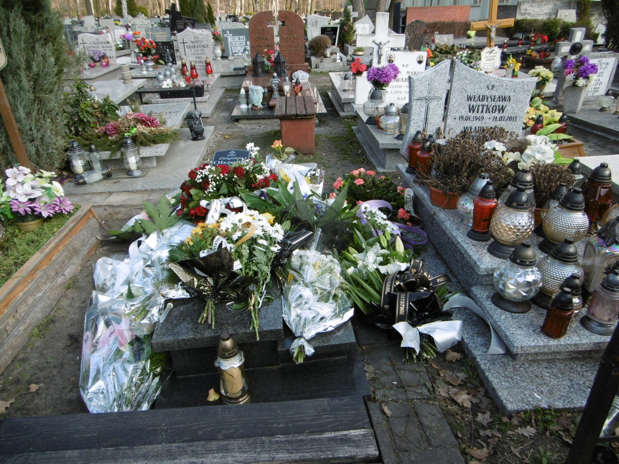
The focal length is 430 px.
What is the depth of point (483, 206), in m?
2.207
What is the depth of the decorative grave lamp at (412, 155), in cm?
313.1
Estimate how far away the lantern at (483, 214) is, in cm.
227.2
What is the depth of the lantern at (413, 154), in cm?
313.1
